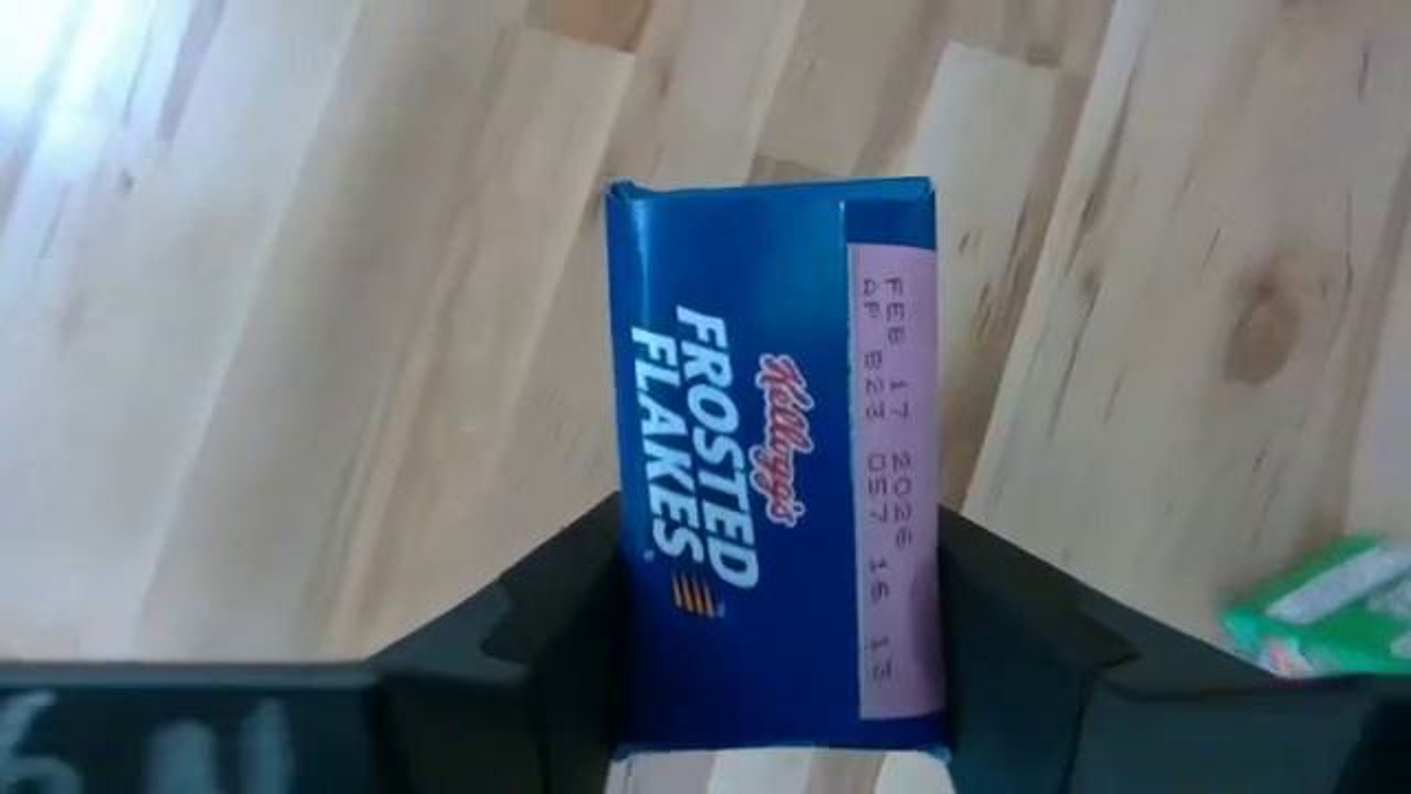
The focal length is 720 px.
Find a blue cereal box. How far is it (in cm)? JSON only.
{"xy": [772, 279], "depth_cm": 7.8}
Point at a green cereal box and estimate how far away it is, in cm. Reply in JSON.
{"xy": [1319, 625], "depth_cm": 16.4}
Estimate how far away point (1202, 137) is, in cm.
20.7
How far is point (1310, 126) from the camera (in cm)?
20.5
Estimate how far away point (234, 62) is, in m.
0.23
